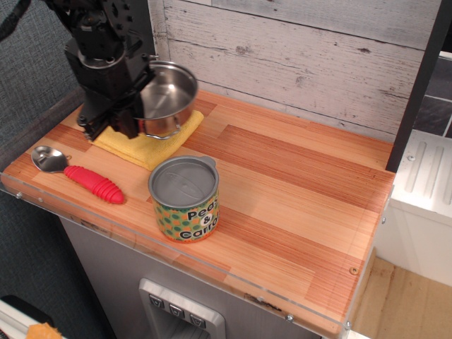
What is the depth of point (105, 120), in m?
0.418
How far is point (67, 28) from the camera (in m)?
0.351
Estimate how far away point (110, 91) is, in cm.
39.6
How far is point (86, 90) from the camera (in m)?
0.412
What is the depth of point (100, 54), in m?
0.364
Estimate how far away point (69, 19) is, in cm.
35.3
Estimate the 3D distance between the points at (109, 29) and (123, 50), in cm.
2.6
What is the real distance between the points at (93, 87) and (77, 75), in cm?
1.9
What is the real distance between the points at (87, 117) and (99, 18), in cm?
9.2
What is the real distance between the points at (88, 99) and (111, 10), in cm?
10.2
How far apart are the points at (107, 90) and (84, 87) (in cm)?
3.4
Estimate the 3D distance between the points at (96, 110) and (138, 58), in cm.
7.5
